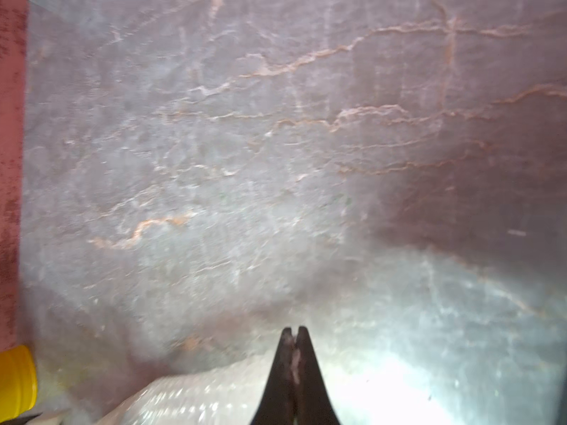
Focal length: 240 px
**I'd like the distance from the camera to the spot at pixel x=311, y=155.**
approx. 6.2 inches

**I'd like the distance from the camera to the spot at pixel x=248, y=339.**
approx. 7.3 inches

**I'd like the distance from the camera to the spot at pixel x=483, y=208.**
approx. 4.5 inches

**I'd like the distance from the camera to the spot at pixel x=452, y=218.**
approx. 4.7 inches

